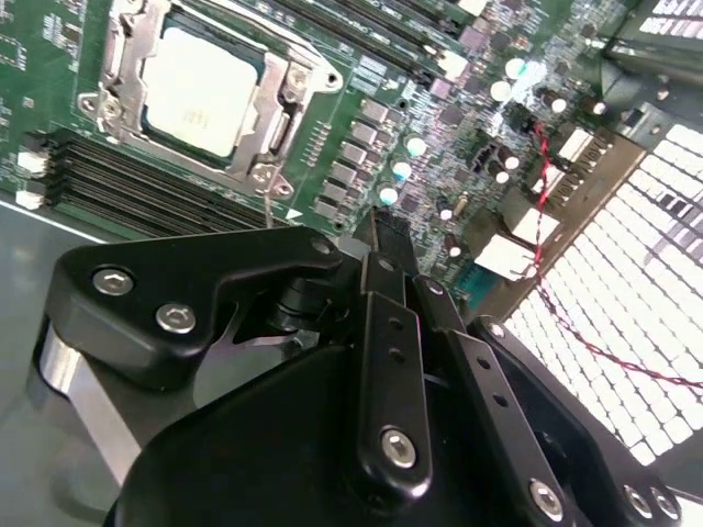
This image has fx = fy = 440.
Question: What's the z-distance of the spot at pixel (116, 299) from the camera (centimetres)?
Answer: Around 7.1 cm.

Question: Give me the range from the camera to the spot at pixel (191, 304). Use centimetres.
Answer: Roughly 7.7 cm from the viewpoint.

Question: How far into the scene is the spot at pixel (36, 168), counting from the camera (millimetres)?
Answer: It's roughly 191 mm from the lens.

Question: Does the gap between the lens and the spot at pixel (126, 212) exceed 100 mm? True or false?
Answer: true

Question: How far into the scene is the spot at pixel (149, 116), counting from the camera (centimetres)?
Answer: 18.7 cm from the camera.

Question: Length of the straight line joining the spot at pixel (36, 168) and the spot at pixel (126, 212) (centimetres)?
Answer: They're about 4.2 cm apart.

